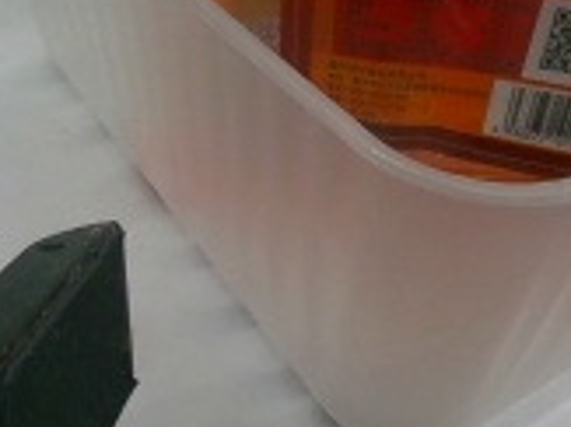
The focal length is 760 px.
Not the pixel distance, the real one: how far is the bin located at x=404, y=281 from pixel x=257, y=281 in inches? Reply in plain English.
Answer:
The Euclidean distance from the bin located at x=404, y=281 to pixel x=257, y=281 measures 2.5 inches.
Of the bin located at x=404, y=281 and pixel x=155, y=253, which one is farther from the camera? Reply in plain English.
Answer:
Out of pixel x=155, y=253 and the bin located at x=404, y=281, the one further from the camera is pixel x=155, y=253.
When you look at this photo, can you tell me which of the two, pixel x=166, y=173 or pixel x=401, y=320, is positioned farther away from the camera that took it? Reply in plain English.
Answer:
In this photo, of pixel x=166, y=173 and pixel x=401, y=320, the more distant one is pixel x=166, y=173.
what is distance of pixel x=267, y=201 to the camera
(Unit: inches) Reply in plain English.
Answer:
Pixel x=267, y=201 appears at a camera distance of 6.2 inches.
